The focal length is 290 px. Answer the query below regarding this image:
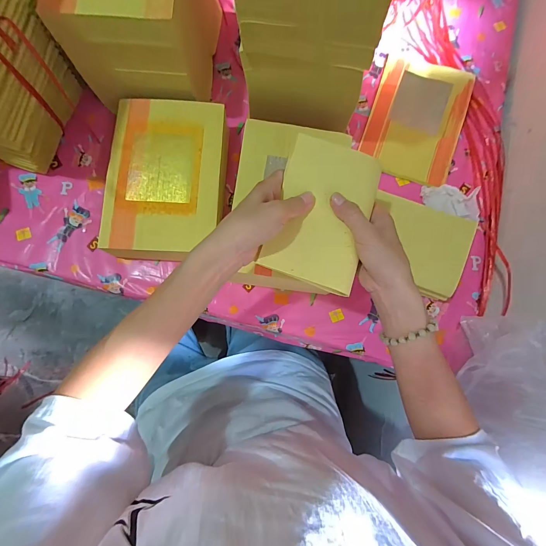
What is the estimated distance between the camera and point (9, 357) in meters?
1.11

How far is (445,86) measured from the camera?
20.88 inches

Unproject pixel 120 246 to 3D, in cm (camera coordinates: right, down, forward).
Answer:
(-21.1, -3.7, 40.5)

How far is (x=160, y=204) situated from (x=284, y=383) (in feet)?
1.23

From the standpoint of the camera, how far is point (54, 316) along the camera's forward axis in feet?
3.78

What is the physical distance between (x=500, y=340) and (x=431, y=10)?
618 millimetres

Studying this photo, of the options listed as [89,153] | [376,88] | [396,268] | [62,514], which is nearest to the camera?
[62,514]

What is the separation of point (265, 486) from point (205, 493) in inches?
1.96

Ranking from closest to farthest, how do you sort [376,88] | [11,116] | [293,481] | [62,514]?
[62,514] → [293,481] → [11,116] → [376,88]

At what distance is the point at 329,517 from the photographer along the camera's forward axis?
215 mm

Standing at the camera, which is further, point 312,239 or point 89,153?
point 89,153

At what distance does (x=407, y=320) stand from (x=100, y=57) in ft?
1.65

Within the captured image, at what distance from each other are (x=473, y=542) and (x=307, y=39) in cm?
50.3

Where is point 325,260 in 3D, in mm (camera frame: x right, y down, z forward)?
(56, -14, 315)

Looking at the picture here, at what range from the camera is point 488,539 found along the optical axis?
0.22m

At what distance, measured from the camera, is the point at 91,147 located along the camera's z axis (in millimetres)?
475

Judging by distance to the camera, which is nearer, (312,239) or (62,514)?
(62,514)

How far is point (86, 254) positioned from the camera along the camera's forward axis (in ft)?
1.48

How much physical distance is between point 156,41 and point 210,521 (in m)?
0.51

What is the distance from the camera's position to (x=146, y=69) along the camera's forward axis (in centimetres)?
40.8

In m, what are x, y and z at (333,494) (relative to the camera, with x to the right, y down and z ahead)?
(0.048, 0.176, 0.234)

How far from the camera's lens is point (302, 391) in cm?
53.8

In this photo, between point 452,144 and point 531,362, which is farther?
point 452,144
